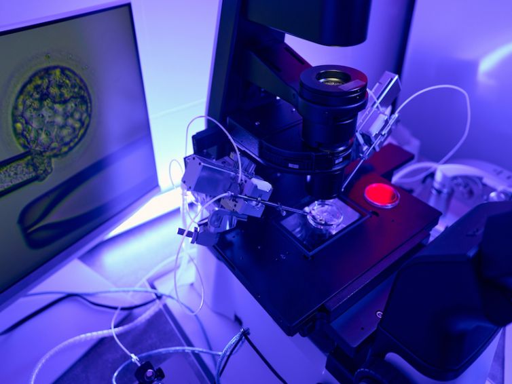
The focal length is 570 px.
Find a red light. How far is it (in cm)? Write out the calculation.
Pixel: (381, 195)
Opposite edges: (364, 190), (398, 199)
Apparent size = √((398 − 364)² + (199 − 190)²) = 35 px
Physical size ≈ 5.5 cm
Depth = focal length × physical size ÷ apparent size = 570 × 5.5 ÷ 35 = 89.6 cm
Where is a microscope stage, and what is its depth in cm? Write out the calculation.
Pixel: (331, 262)
Opposite edges: (247, 288), (436, 211)
Apparent size = √((436 − 247)² + (288 − 211)²) = 204 px
Physical size ≈ 28.8 cm
Depth = focal length × physical size ÷ apparent size = 570 × 28.8 ÷ 204 = 80.5 cm
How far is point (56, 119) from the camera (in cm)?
71.5
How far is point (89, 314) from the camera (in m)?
0.899
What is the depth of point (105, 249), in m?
1.047
